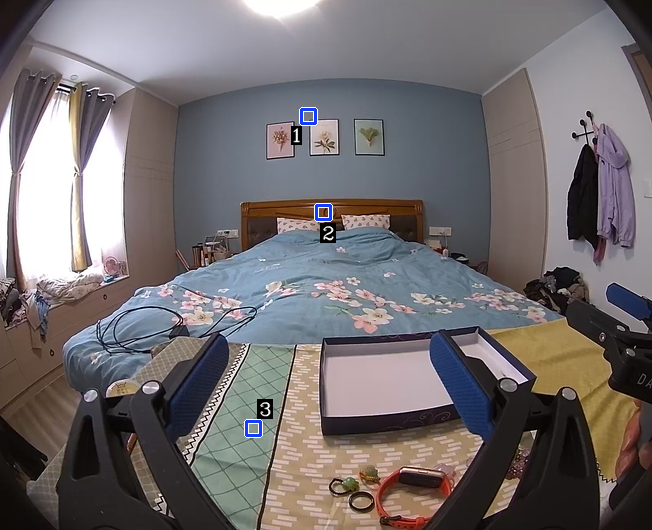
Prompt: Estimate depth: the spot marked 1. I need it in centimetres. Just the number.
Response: 225.9

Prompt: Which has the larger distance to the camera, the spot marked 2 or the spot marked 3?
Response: spot marked 2

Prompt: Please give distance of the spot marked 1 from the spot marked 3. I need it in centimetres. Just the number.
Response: 263.7

